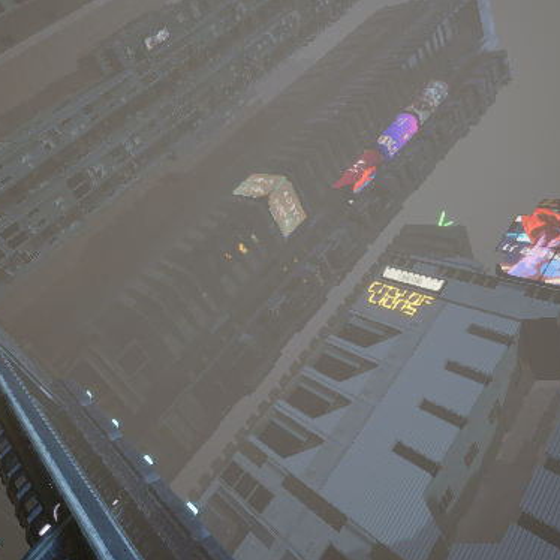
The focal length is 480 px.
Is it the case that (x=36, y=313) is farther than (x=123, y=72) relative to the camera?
Yes

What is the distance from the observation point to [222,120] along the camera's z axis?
6564 centimetres

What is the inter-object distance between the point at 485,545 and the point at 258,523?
2260cm

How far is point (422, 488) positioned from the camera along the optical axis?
5403cm

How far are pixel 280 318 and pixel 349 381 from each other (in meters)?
13.6

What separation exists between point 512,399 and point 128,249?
55665mm

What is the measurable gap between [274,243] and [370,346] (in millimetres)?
21524

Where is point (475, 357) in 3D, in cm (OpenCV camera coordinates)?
(2260, 851, 6215)

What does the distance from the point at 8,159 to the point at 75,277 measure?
97.8ft

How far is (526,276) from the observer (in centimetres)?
6736

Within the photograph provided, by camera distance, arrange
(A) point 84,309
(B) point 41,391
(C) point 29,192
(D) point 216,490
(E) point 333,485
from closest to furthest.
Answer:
(B) point 41,391
(C) point 29,192
(E) point 333,485
(D) point 216,490
(A) point 84,309

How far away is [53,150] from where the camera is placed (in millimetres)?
49149

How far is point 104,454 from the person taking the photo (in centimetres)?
3728

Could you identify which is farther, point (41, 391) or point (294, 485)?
point (294, 485)

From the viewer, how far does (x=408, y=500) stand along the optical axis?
176 feet

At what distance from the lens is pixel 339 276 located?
80355mm

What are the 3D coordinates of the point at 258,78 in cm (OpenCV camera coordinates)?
(-336, -3026, 6831)

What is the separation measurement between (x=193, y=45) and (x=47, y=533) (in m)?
56.9

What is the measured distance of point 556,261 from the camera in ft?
221

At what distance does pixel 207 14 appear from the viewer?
196 ft

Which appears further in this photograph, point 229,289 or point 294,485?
point 229,289

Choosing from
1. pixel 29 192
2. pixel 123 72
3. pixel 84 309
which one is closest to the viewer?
pixel 29 192

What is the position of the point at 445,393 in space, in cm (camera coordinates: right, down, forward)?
(1844, 1237, 6035)
